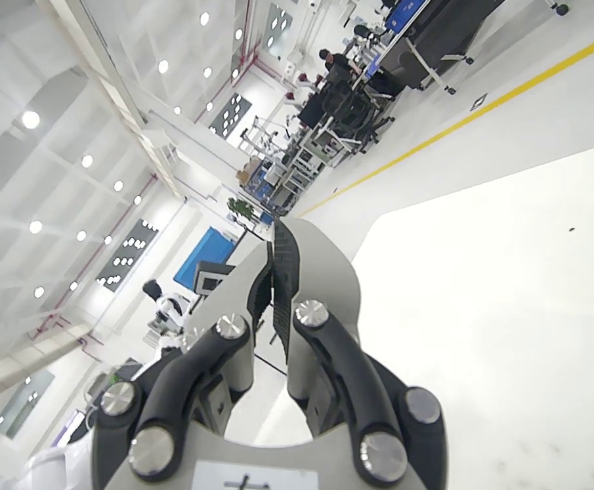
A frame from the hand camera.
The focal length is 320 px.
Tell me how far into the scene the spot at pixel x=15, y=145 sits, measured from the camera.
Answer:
Looks like 297 cm.
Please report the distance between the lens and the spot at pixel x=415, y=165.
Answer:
Somewhere near 284 cm.
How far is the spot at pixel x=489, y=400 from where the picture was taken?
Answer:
It's roughly 26 cm from the lens.
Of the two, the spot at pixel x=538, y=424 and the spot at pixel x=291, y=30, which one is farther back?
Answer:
The spot at pixel x=291, y=30, by depth.
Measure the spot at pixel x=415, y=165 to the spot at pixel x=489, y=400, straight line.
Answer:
The distance is about 284 cm.
